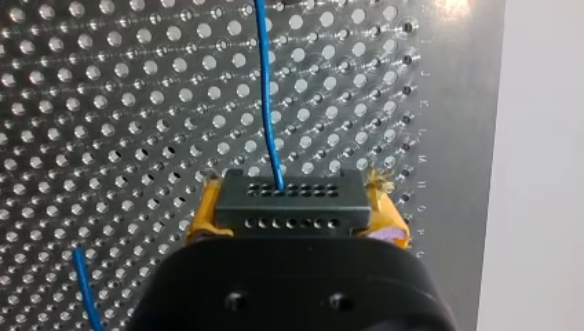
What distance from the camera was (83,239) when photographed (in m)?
0.33

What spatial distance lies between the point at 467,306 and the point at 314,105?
0.21m

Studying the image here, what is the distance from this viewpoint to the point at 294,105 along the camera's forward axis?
28.8 cm

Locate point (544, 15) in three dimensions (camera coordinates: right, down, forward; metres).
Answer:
(0.166, -0.101, 0.270)

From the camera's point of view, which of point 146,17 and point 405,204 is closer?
point 146,17

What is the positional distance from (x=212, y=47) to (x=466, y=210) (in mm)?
220

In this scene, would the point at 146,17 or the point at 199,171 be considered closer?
the point at 146,17

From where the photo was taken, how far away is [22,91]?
29.0 centimetres

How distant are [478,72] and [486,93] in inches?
0.62

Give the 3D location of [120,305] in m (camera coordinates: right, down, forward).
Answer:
(-0.147, 0.116, 0.358)

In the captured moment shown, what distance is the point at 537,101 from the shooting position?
29.1 cm

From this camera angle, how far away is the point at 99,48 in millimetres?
278

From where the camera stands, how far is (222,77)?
28.4 centimetres

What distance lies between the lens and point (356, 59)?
0.28 meters

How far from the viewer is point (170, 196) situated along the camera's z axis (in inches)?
12.45

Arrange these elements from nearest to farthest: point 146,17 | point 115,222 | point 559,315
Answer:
1. point 146,17
2. point 115,222
3. point 559,315

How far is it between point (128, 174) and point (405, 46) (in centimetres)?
21.8

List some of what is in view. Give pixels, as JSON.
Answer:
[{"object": "black connector", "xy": [289, 200]}, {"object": "blue cable", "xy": [267, 88]}]
